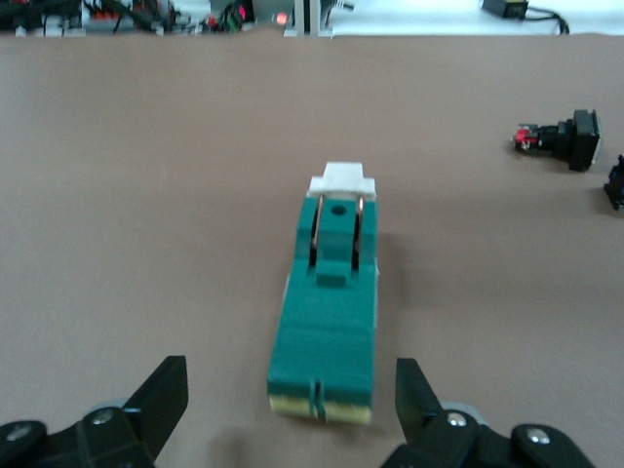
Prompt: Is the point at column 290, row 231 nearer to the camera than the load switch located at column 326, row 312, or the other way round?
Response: load switch located at column 326, row 312

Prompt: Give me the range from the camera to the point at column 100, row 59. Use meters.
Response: 0.553

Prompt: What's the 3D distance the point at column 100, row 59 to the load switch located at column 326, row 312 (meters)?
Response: 0.580

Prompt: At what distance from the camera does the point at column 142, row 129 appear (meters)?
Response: 0.383

